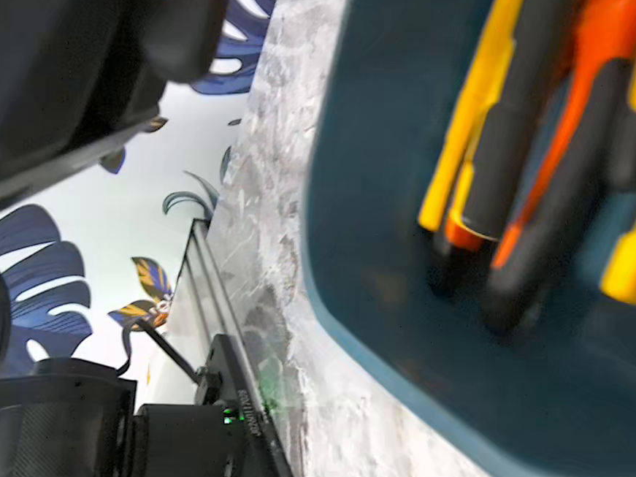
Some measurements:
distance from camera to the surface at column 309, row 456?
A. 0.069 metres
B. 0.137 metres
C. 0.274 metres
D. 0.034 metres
C.
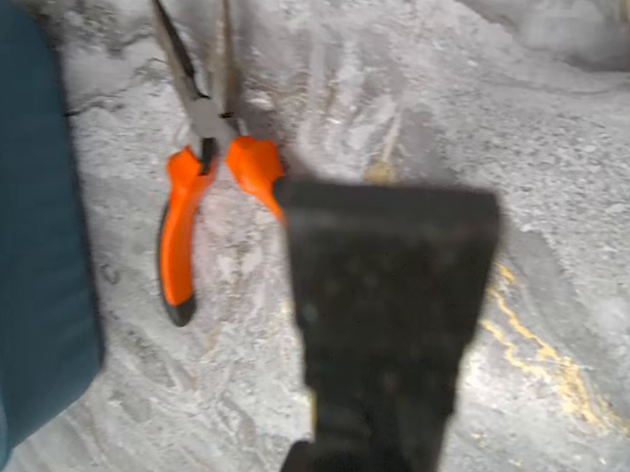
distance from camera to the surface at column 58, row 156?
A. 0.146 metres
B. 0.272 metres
B.
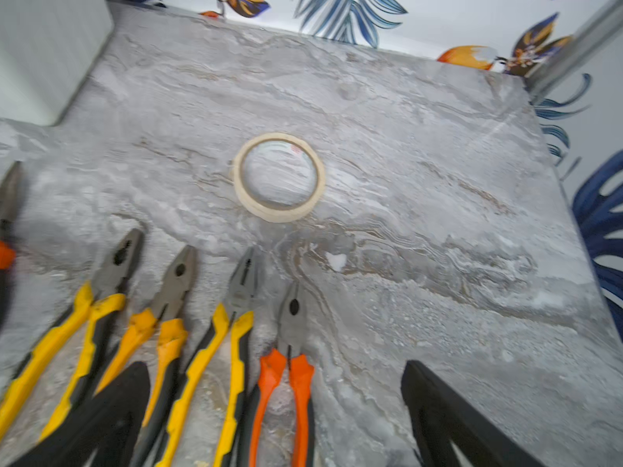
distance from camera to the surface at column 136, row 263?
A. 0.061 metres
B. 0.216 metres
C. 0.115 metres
B.
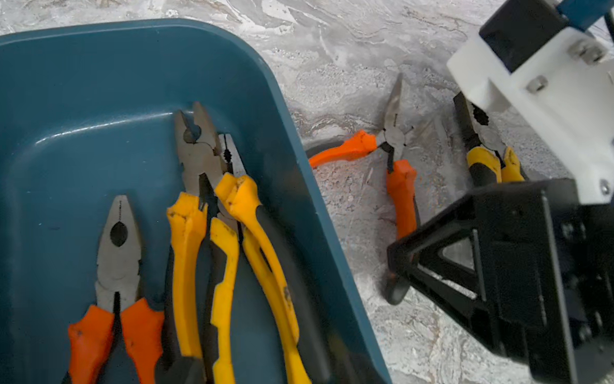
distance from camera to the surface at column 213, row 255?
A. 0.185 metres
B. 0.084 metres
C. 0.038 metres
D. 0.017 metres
A.
